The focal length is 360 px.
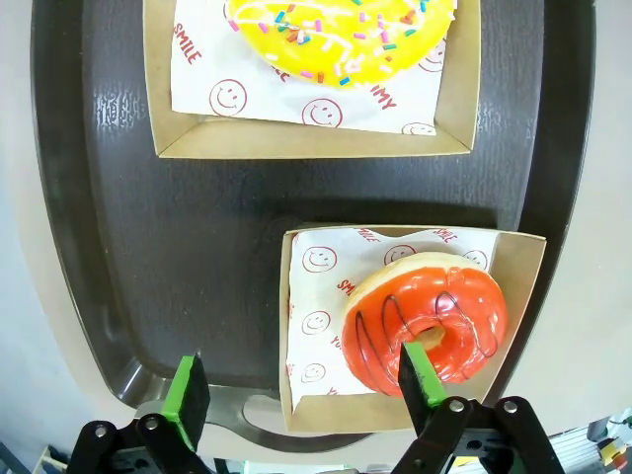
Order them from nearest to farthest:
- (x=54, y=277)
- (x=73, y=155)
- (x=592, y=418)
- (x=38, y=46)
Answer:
(x=38, y=46)
(x=73, y=155)
(x=54, y=277)
(x=592, y=418)

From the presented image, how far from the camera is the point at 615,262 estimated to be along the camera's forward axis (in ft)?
0.68

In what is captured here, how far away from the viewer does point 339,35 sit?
114 mm

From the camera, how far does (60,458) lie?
1.90 metres

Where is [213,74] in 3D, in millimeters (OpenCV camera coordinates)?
(-44, -78, 147)

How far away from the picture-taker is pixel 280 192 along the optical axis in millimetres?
184

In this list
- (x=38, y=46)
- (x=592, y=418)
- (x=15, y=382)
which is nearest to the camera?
(x=38, y=46)

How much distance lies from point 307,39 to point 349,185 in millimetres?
82

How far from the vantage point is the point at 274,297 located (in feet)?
0.70

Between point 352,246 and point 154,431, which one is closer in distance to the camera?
point 154,431

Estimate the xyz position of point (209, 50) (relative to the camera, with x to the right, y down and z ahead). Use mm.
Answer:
(-45, -88, 142)

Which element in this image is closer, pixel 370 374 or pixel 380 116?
pixel 380 116

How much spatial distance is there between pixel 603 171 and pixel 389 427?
0.761 ft

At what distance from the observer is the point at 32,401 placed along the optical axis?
5.198 ft

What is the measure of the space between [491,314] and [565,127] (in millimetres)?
110

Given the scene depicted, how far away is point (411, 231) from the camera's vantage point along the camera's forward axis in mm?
175

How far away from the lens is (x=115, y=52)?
151mm

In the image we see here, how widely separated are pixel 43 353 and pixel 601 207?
6.641 ft

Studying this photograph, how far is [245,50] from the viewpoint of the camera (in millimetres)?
143

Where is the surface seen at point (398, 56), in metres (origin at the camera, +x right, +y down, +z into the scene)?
(0.034, -0.072, 0.122)

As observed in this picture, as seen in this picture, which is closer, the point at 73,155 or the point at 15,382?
the point at 73,155

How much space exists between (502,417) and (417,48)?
0.13 metres

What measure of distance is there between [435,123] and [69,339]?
0.30 m
